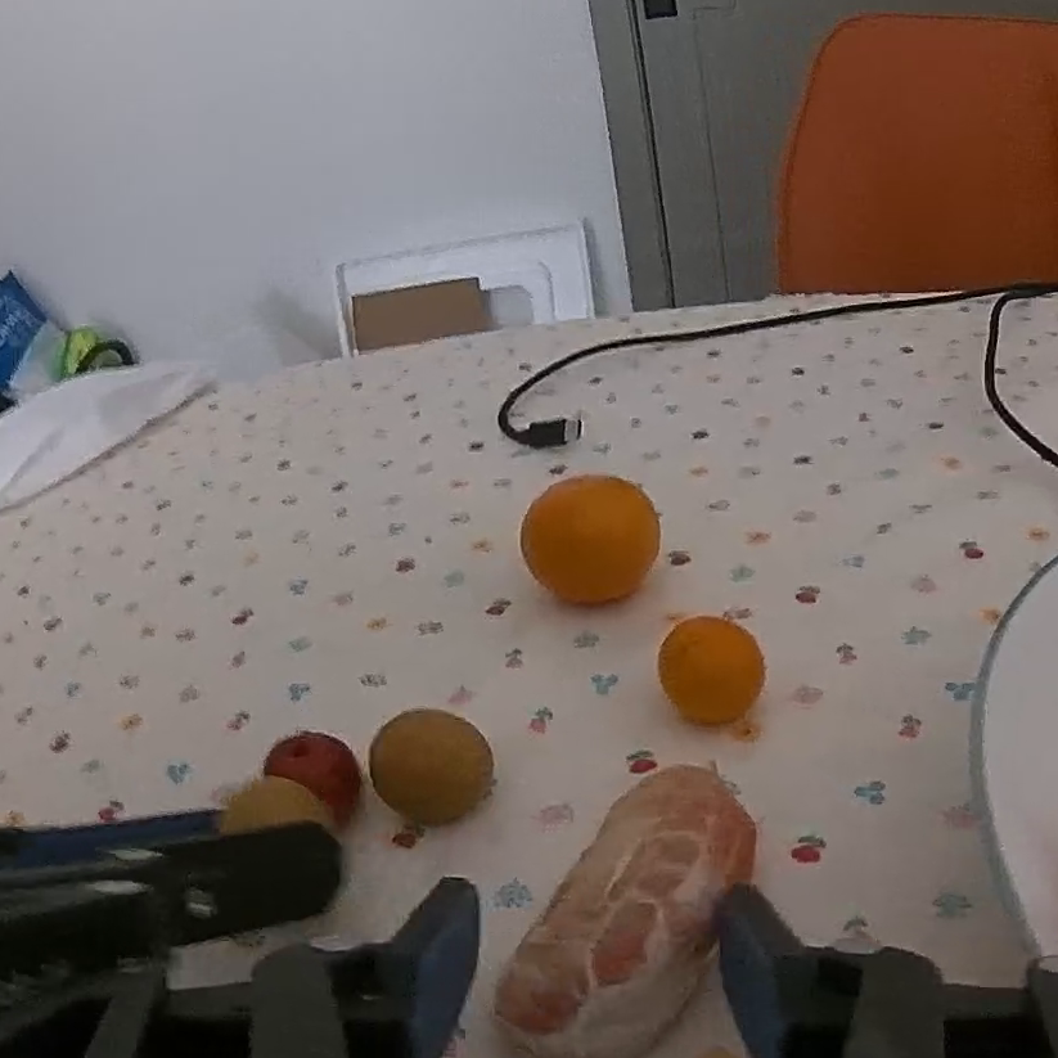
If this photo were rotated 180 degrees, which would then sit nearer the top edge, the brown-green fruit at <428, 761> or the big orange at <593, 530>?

The brown-green fruit.

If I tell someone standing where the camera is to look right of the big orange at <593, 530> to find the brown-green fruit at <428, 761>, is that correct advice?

No.

